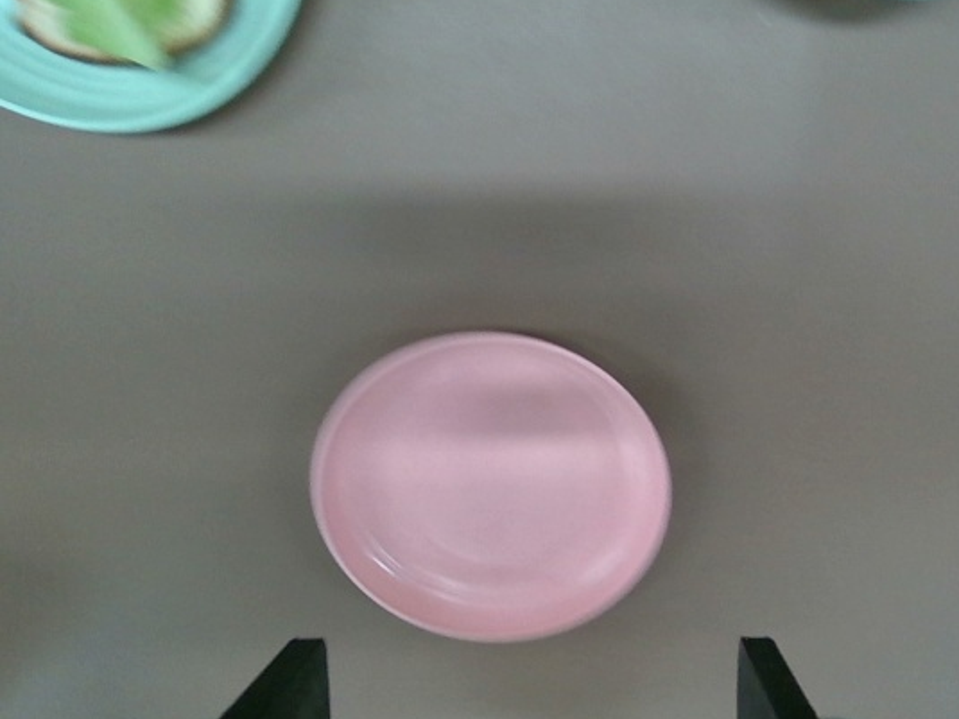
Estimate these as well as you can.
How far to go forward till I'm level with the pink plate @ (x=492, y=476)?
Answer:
about 243 mm
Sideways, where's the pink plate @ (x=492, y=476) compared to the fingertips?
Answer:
41 mm to the left
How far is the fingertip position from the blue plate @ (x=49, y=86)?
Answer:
about 331 mm
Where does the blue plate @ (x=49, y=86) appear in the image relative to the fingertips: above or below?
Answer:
above
